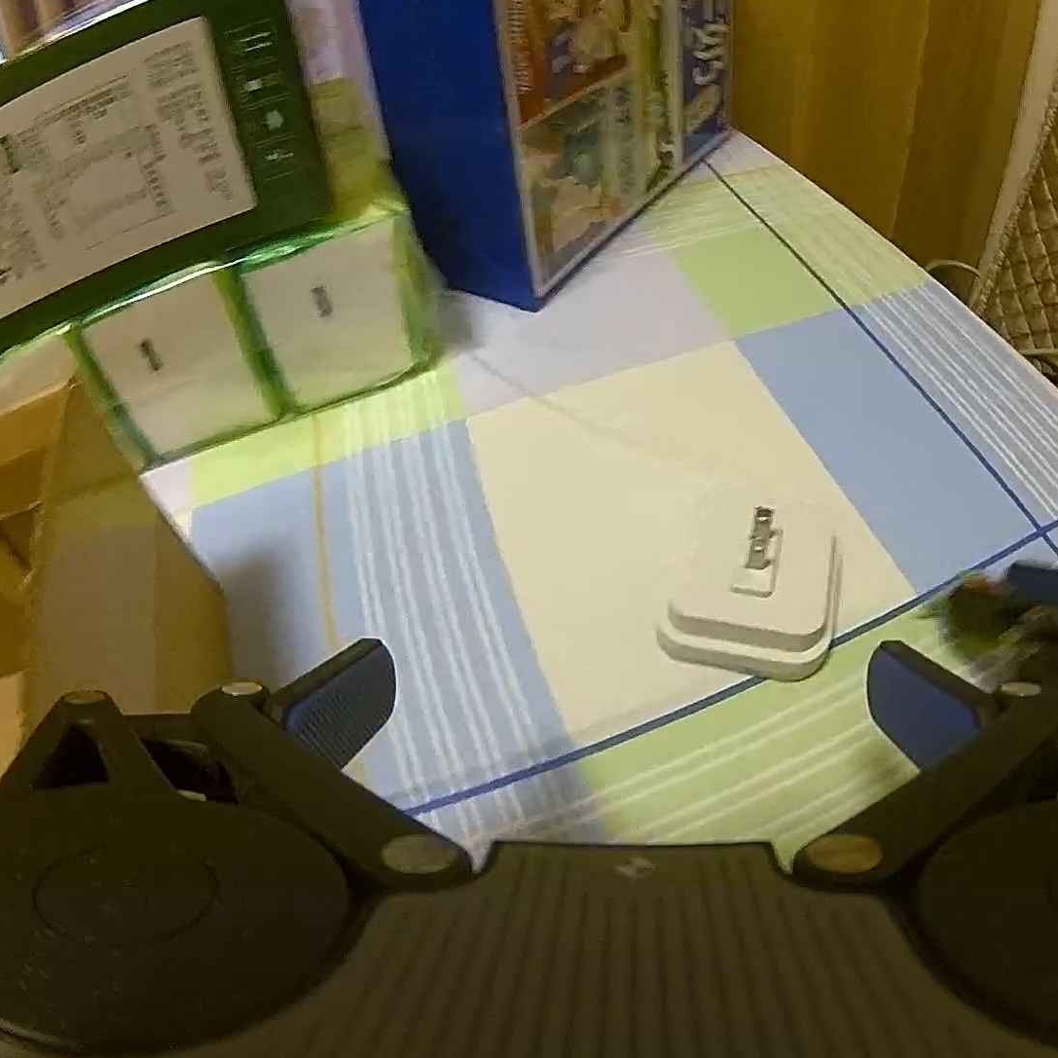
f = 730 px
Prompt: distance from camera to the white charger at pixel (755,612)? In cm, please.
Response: 24.2 cm

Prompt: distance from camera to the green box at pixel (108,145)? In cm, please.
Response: 21.9 cm

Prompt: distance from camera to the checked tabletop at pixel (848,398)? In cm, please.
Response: 35.1 cm

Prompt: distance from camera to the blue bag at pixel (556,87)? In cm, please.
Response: 33.4 cm

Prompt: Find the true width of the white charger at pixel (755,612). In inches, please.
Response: 2.3 in

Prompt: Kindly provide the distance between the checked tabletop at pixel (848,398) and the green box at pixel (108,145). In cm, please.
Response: 36.3 cm

